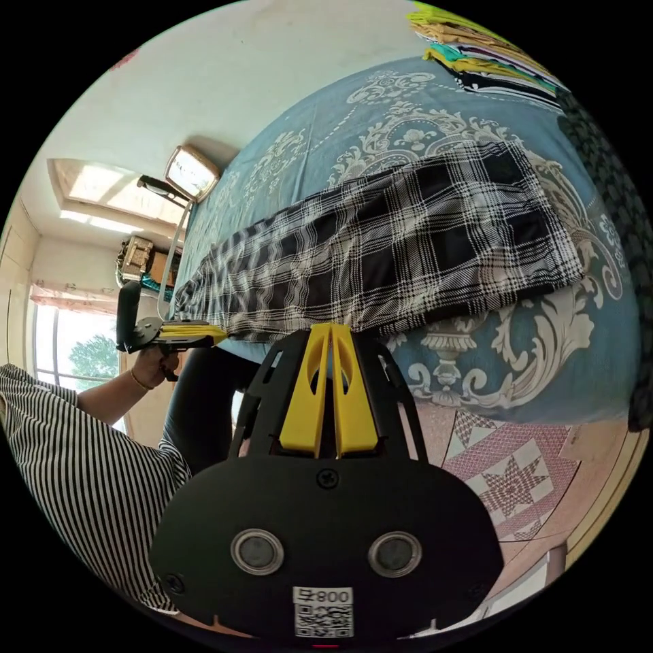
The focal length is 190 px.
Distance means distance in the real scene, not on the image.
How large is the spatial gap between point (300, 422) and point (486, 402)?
16.6cm

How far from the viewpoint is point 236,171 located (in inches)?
25.43

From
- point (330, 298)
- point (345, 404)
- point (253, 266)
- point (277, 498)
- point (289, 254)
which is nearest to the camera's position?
point (277, 498)

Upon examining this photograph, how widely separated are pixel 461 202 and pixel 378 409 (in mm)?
210

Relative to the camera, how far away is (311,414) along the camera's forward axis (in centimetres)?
6.8

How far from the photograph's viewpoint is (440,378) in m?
0.153

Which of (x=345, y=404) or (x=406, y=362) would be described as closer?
(x=345, y=404)

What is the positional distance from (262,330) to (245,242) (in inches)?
10.19

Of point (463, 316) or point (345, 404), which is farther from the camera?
point (463, 316)

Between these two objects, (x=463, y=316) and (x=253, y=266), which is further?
(x=253, y=266)

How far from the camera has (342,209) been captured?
230mm

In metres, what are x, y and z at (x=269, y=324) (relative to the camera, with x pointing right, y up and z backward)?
(-0.094, 0.014, -0.291)

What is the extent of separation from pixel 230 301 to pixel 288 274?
7.90 inches

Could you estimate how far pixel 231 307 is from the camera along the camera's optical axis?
1.279 feet

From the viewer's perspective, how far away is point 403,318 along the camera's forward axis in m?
0.177

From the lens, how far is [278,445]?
6.0cm

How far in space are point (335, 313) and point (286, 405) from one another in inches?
6.40

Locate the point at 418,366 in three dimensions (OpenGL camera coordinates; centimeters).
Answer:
(8.4, -3.2, -16.7)

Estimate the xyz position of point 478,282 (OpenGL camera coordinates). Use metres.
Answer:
(0.129, 0.043, -0.132)

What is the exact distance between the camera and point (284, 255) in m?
0.303

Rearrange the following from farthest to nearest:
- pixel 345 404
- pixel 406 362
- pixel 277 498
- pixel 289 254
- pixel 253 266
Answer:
pixel 253 266, pixel 289 254, pixel 406 362, pixel 345 404, pixel 277 498

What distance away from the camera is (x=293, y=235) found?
0.292 m

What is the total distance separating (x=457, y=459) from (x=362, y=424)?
0.854m
